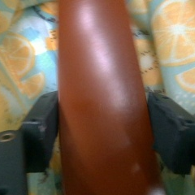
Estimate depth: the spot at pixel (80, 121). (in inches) 3.4 inches
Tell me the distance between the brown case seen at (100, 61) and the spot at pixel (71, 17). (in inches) 1.5 inches
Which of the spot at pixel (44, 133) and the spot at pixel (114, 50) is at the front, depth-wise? the spot at pixel (44, 133)
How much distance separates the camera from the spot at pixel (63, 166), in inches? 3.2 inches
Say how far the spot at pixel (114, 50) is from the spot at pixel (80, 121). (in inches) 1.7 inches
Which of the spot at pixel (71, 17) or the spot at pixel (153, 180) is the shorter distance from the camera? the spot at pixel (153, 180)
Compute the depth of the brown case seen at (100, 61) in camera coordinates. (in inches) 3.8 inches
